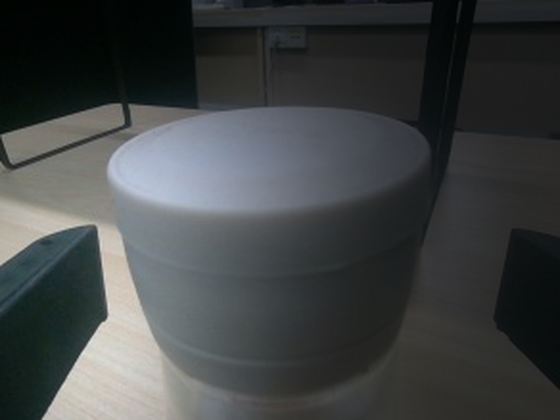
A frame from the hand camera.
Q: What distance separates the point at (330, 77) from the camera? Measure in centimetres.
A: 177.9 centimeters, roughly.
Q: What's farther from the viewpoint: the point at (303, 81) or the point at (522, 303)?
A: Probably the point at (303, 81).
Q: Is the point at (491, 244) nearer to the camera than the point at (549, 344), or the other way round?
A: Looks like the point at (549, 344).
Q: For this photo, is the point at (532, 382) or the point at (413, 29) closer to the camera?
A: Pretty sure it's the point at (532, 382).
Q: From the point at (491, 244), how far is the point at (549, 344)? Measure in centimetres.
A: About 27.1 centimeters apart.
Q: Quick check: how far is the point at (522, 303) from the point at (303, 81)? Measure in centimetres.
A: About 185.0 centimeters.
